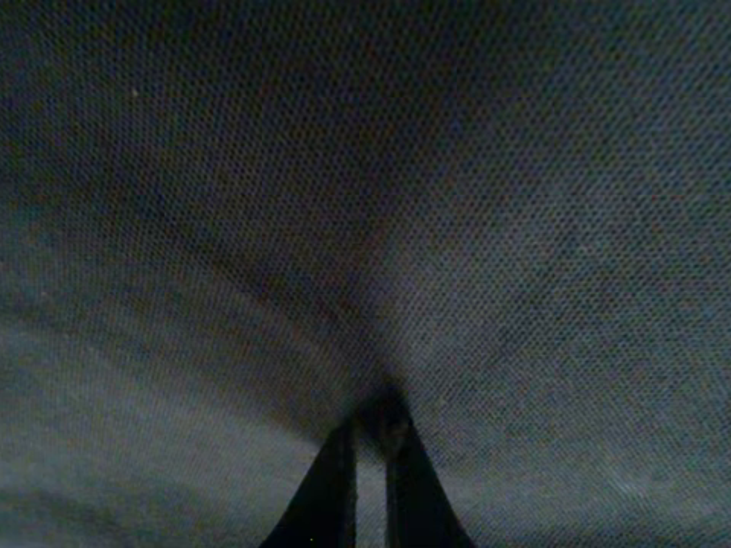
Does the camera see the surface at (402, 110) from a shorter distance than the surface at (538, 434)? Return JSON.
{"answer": true}
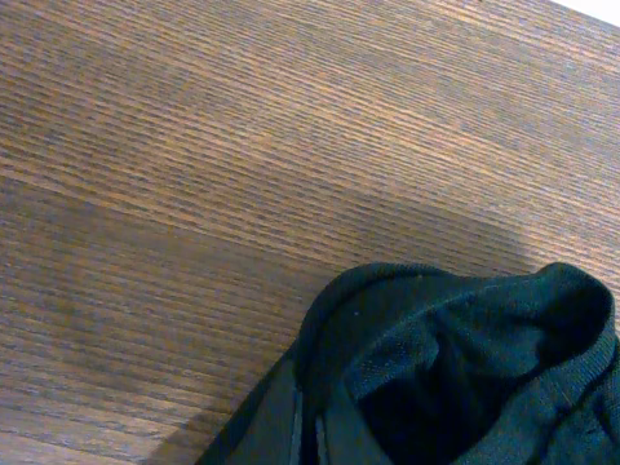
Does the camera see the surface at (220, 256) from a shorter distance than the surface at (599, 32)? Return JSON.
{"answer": true}
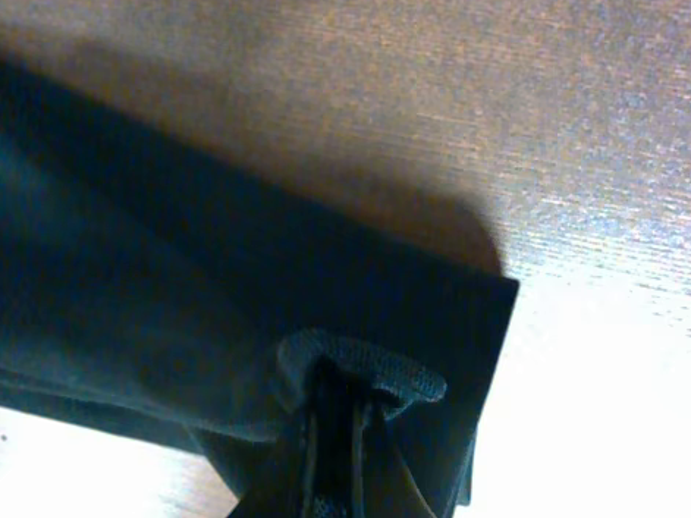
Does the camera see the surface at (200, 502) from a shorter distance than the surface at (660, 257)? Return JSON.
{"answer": false}
